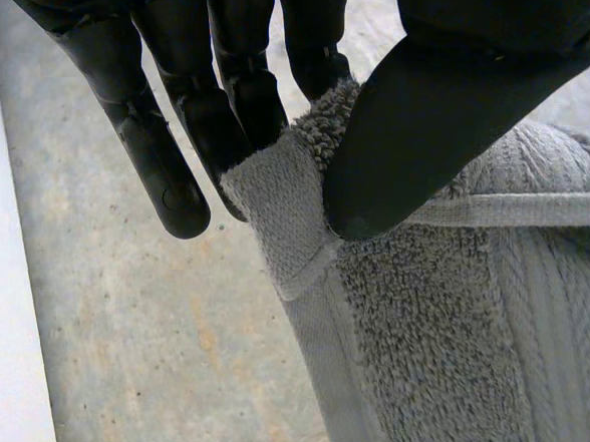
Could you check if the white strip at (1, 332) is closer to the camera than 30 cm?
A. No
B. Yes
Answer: A
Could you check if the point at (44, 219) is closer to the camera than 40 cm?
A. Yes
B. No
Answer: B
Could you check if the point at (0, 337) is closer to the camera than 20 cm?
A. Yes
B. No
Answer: B
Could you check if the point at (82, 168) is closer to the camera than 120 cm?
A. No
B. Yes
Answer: B
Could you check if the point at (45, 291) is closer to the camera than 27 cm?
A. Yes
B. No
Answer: B
